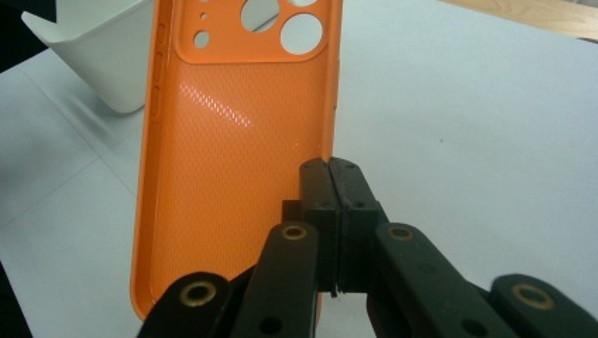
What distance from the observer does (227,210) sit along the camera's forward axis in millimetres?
148

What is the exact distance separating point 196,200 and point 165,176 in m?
0.02

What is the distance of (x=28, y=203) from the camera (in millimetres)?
281

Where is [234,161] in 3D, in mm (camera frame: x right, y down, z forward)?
(-31, -4, 150)

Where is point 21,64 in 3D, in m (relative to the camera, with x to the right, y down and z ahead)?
(-0.374, -0.142, 0.412)

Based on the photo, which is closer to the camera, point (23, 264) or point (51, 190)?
point (23, 264)

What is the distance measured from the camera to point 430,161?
0.25 metres

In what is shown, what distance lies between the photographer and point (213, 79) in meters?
0.16

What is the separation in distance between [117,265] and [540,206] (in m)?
0.32

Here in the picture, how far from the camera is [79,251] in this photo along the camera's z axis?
247mm

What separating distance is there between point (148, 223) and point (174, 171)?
29mm

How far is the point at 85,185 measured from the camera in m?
0.28

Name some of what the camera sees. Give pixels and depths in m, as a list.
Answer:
- case (227,141): 0.152 m
- bin (99,64): 0.273 m

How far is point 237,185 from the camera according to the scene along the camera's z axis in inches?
5.83

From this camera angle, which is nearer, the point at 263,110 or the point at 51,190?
the point at 263,110

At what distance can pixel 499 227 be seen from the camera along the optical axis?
0.21 m

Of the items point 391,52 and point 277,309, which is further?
point 391,52

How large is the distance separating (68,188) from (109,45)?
0.14 metres
